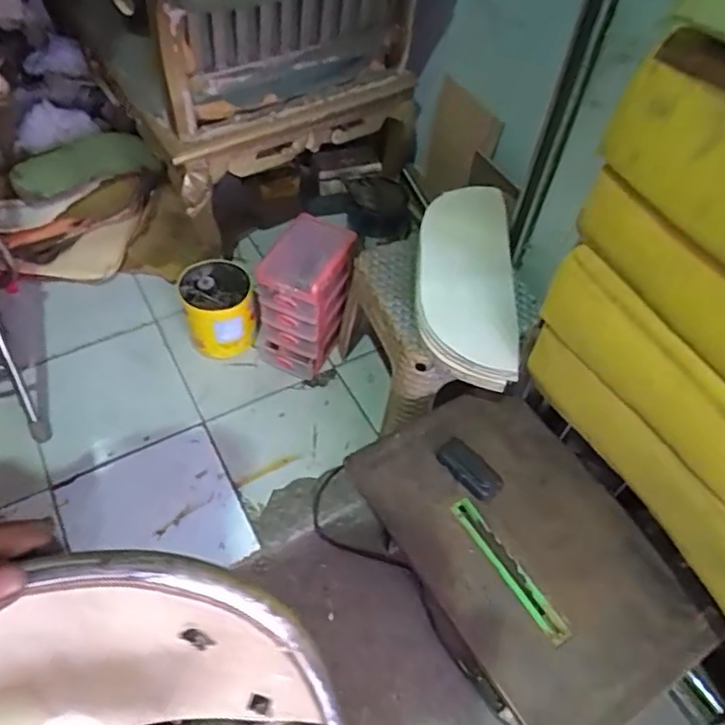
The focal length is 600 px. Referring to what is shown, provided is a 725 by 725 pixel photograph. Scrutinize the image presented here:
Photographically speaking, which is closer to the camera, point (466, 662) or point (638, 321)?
point (638, 321)

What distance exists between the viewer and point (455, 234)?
1047 millimetres

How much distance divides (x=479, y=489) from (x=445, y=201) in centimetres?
56.0

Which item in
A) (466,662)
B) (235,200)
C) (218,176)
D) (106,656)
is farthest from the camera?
(235,200)

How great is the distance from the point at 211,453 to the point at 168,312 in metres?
0.361

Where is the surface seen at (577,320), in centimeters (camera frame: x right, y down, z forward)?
(28.3, -5.5, 79.3)

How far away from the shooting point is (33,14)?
64.46 inches

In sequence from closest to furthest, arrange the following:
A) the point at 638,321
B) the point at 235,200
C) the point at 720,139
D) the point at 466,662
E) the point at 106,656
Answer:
the point at 106,656
the point at 720,139
the point at 638,321
the point at 466,662
the point at 235,200

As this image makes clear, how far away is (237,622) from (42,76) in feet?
5.981

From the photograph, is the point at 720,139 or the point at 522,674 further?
the point at 522,674

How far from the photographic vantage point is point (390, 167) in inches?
60.73

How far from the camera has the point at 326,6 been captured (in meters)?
1.064

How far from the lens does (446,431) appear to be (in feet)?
3.261

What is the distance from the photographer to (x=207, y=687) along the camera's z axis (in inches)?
15.03

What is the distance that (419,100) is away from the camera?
1.363 metres

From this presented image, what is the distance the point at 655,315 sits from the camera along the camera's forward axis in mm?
673

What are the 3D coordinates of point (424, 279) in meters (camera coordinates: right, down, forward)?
(0.110, -0.148, 1.072)

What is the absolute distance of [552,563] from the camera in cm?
87.4

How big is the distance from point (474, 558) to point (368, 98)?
1004mm

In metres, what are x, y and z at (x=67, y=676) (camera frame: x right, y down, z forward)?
(-0.173, 0.184, 0.358)

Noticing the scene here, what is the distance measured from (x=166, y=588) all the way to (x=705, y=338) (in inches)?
22.60

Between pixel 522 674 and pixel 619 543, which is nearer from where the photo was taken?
pixel 522 674

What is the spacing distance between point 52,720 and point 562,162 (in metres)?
1.082
